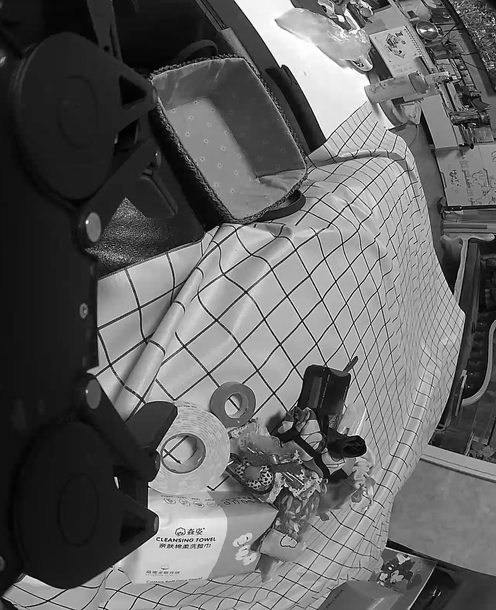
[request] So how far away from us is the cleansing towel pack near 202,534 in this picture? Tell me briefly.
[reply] The camera is 19.1 centimetres from the cleansing towel pack near 202,534.
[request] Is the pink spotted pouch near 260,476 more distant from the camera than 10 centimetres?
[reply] yes
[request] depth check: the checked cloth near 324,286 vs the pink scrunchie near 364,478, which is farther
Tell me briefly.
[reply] Probably the checked cloth.
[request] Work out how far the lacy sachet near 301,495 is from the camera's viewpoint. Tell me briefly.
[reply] The camera is 24.9 centimetres from the lacy sachet near 301,495.
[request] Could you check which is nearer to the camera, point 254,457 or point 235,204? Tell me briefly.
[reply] Point 254,457, I think.
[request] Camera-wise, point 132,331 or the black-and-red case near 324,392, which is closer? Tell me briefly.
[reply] The closer one is point 132,331.
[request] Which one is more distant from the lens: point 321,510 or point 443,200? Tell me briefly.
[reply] It's point 443,200.
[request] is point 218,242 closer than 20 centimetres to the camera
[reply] no
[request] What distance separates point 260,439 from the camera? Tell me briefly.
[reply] Around 25.9 centimetres.
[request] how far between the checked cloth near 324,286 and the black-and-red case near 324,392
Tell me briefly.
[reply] My estimate is 12.8 centimetres.
